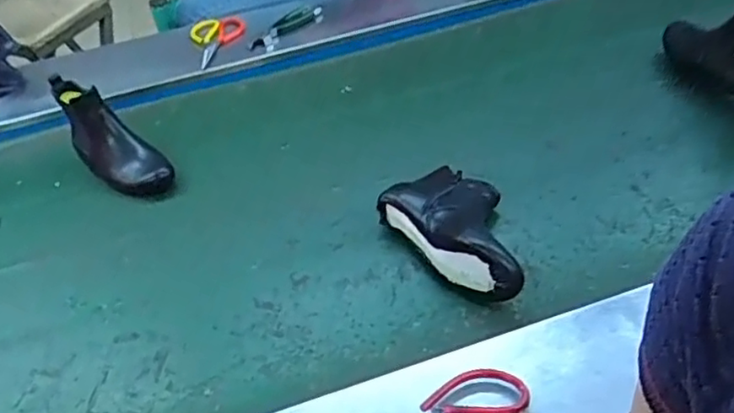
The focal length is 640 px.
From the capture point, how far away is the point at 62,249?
959mm

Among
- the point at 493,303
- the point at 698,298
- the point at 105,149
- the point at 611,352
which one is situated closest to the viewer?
the point at 698,298

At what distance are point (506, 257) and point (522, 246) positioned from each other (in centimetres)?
9.3

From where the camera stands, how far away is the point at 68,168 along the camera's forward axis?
1.086m

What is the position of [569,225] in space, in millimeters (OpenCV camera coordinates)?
(268, 25, 848)

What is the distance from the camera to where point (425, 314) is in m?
0.771

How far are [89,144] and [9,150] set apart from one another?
0.171 meters

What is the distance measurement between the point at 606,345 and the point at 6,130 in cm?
106.2

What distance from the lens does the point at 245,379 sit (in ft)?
2.411

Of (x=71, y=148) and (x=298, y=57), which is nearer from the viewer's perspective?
(x=71, y=148)

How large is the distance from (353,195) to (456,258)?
23.6 centimetres

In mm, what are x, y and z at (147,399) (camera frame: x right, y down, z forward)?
(-253, 223, 736)

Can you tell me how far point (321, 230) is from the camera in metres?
0.911

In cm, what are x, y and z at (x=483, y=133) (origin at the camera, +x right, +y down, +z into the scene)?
(24.5, -15.3, 133.7)

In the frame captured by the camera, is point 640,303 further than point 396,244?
No

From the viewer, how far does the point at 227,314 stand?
802mm

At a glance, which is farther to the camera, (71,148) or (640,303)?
(71,148)

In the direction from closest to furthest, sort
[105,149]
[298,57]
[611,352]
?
1. [611,352]
2. [105,149]
3. [298,57]

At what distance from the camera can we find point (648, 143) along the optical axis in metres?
0.964

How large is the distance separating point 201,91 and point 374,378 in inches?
30.79

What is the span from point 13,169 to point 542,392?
94.0 cm

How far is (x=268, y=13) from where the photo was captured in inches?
55.72

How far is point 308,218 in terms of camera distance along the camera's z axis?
931 millimetres
